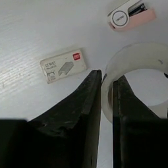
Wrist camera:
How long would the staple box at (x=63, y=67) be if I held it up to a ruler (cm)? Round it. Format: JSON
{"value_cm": 5}
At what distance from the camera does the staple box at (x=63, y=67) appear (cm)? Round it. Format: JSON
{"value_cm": 34}
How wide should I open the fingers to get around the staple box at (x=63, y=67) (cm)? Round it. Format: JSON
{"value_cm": 3}
